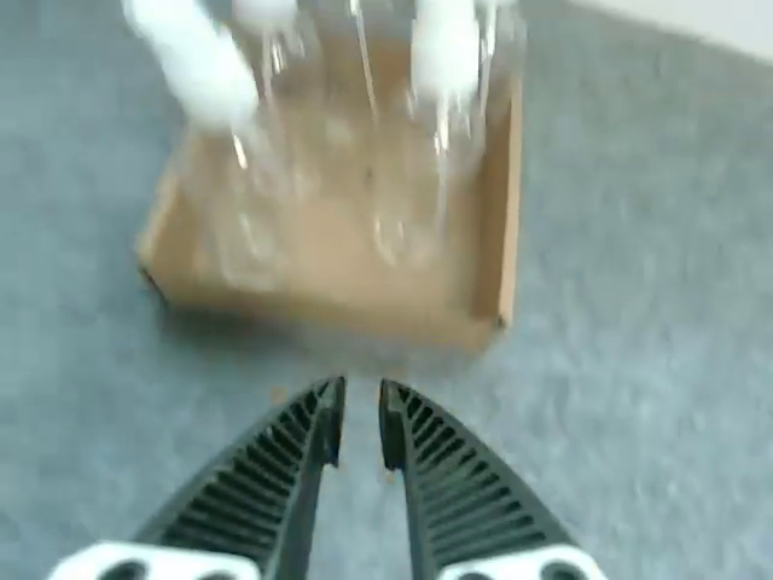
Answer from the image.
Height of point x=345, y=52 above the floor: 3.2 cm
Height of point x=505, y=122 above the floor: 3.2 cm
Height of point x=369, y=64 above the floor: 2.8 cm
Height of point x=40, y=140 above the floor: 0.0 cm
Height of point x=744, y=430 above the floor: 0.0 cm
